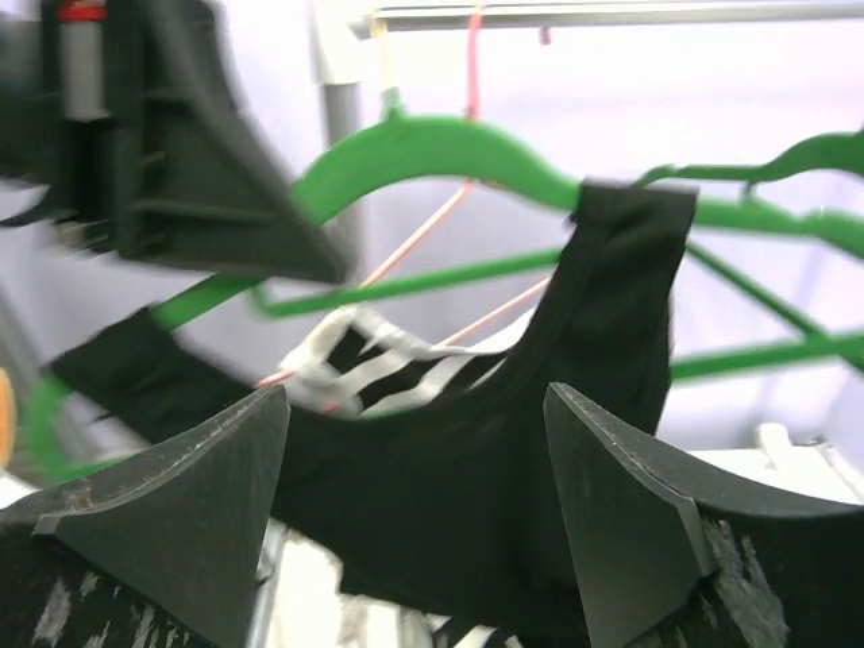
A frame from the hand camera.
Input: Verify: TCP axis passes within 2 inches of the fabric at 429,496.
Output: no
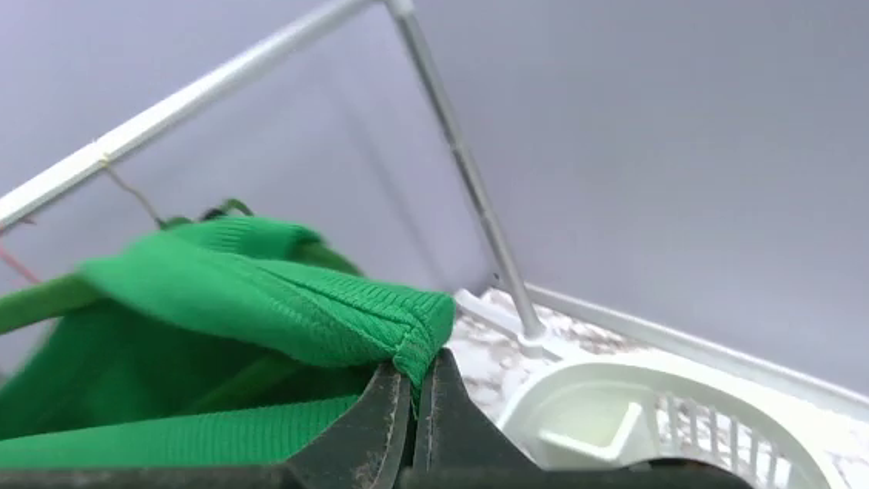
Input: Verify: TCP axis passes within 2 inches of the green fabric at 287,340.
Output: yes
